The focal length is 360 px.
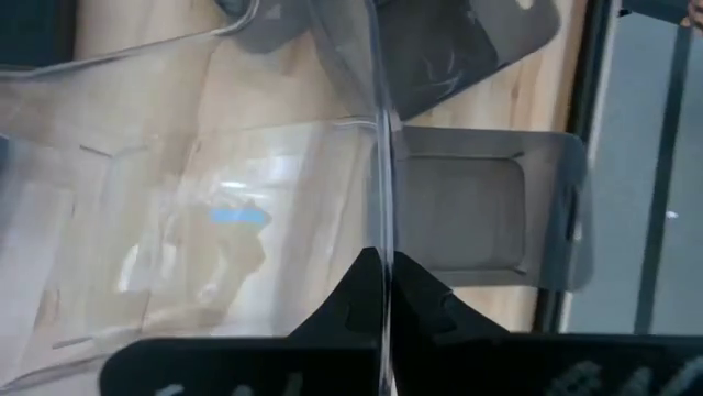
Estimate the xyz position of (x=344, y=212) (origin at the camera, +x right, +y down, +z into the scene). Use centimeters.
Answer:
(-0.6, 1.3, 35.7)

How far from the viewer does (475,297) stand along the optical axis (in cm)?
38.0

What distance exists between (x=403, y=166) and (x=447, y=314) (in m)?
0.32

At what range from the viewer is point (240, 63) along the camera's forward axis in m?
0.36

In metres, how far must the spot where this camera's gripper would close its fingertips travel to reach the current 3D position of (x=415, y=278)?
0.03

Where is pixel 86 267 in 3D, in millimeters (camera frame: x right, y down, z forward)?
(-246, 63, 330)

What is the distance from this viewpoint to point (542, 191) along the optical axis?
1.302 feet

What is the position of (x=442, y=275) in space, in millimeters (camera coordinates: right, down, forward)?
(97, 80, 376)

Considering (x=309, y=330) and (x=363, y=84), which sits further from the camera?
(x=363, y=84)

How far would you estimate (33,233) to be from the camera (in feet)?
1.06

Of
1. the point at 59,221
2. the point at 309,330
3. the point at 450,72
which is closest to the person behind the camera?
the point at 309,330

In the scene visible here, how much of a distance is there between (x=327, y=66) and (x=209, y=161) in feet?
0.51

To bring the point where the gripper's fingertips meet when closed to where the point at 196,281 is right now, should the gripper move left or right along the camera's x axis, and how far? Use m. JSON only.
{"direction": "left", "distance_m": 0.159}

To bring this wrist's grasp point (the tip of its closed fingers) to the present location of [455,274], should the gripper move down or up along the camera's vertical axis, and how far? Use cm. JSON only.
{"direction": "down", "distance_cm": 6.1}

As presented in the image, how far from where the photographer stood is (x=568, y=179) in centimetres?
39.6

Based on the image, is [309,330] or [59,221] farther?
[59,221]

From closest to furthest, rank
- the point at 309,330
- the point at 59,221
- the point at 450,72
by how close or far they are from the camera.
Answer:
1. the point at 309,330
2. the point at 59,221
3. the point at 450,72

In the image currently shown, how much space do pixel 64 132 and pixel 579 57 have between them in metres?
0.56

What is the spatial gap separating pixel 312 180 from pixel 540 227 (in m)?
0.26

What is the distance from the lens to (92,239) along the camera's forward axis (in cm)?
33.2

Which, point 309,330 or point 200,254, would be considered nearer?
point 309,330

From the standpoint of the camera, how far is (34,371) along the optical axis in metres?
0.32

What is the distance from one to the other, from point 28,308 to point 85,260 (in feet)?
0.20

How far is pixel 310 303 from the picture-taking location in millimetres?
353

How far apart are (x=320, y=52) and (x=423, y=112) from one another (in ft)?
0.42

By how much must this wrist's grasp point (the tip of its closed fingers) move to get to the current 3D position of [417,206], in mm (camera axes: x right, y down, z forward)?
(60, -12, 268)

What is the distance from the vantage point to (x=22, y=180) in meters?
0.32
